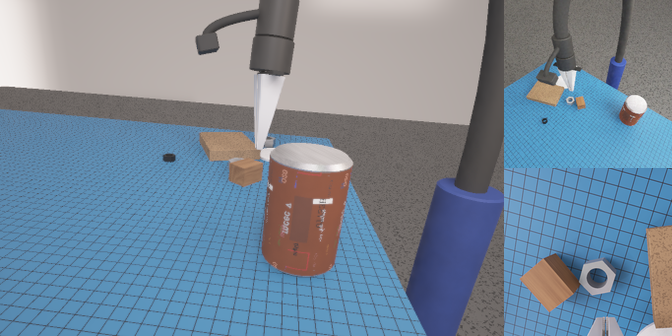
Is the block at (550,282) left or right of the gripper, and by how much, in m? left 0.050 metres
Is it a move to the right to line the TCP up with the nut at (593,285)? no
wrist view, fingers at the block at (550,282), up or down? up
Question for the scene: gripper goes 0.06 metres ahead in its facing direction — is the nut at (593,285) still beyond it? no
